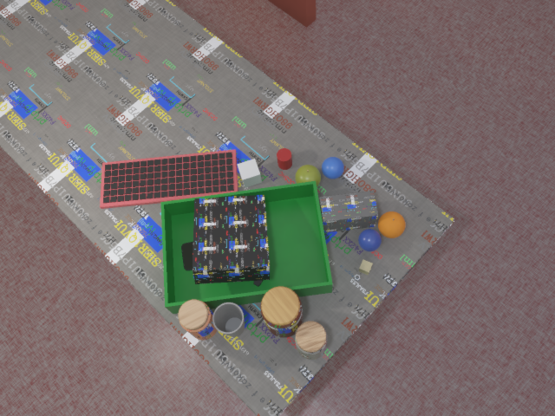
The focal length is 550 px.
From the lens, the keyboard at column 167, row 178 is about 5 feet away.
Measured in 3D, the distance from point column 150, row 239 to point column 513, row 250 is 4 feet.
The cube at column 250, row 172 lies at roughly 5 feet from the camera.
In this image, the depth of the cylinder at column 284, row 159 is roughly 5 feet.
